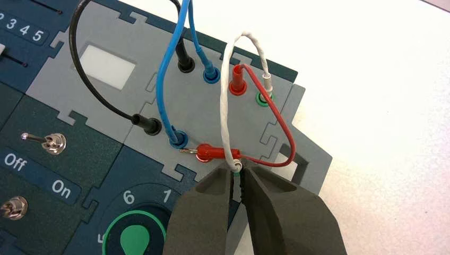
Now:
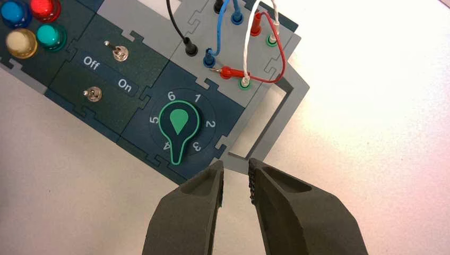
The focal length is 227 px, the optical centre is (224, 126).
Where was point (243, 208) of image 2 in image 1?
out of view
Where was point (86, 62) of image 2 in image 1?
[8, 162]
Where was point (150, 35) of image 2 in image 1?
[96, 114]
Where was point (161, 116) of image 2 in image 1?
[107, 239]
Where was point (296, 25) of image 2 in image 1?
[295, 73]
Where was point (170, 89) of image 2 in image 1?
[126, 187]
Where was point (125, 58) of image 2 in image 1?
[61, 150]
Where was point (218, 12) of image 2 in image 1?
[185, 71]
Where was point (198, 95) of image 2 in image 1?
[168, 191]
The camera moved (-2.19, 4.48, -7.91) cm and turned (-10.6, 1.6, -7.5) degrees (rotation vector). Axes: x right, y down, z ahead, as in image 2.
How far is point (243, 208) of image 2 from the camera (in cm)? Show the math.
Same point in image 1: out of view, so can't triangulate
Depth: about 32.8 cm
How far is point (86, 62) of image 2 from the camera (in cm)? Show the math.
Same point in image 1: (8, 162)
Lens distortion: small
Corrected for the turn = (8, 162) rotated by (10.6, -1.6, 7.5) degrees = (-4, 91)
Parallax in x = -4 - 86 = -90 px
Pixels from centre = -4 - 224 = -228 px
Depth = (focal length * move right - pixels from centre * move ahead) / parallax = (227 * (-2.19) - (-228) * (-7.91)) / (-90) = (-497.13 - 1803.48) / (-90) = -2300.61 / (-90) = 25.6 cm
